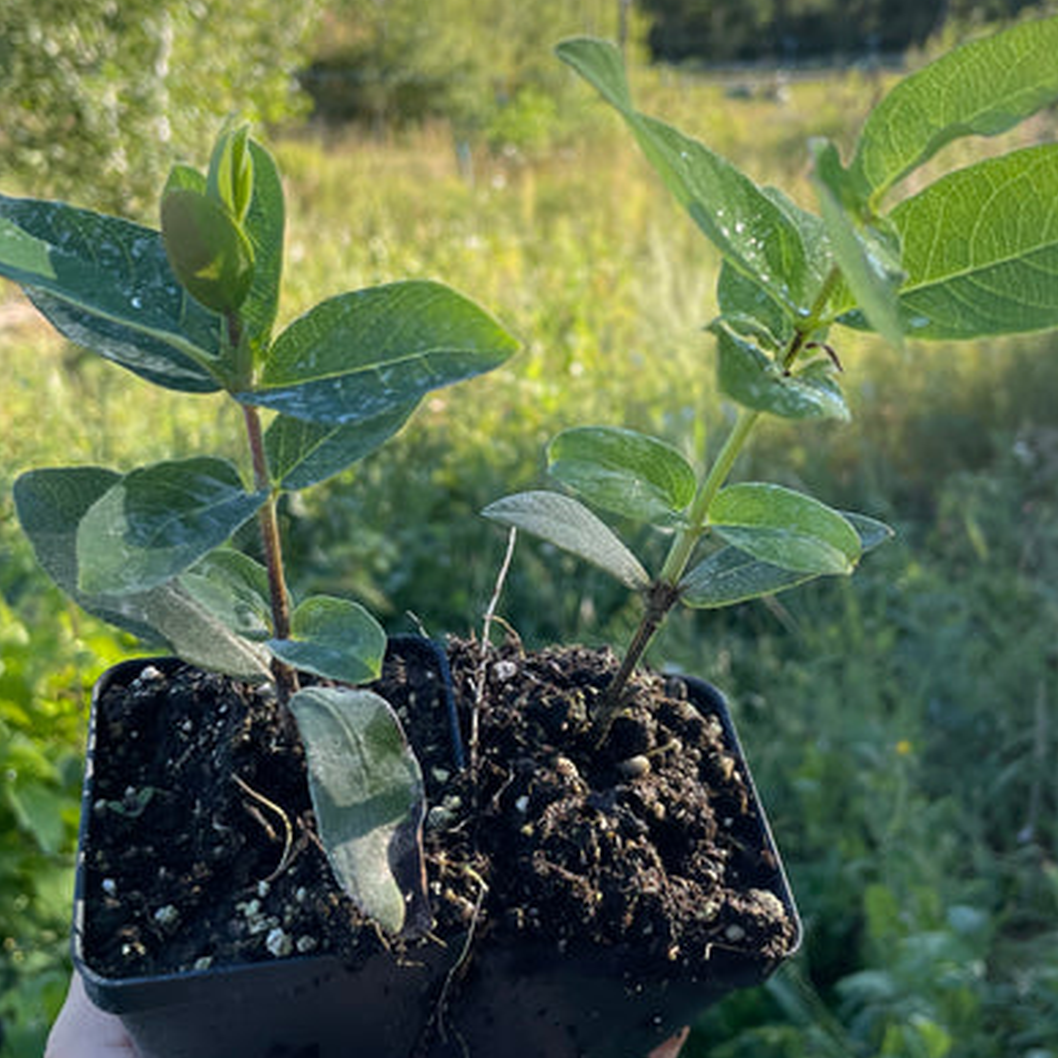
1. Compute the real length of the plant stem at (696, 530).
11 centimeters
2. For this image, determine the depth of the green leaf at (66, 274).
31 centimeters
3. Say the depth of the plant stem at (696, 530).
33 centimeters
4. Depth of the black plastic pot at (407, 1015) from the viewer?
37 centimeters
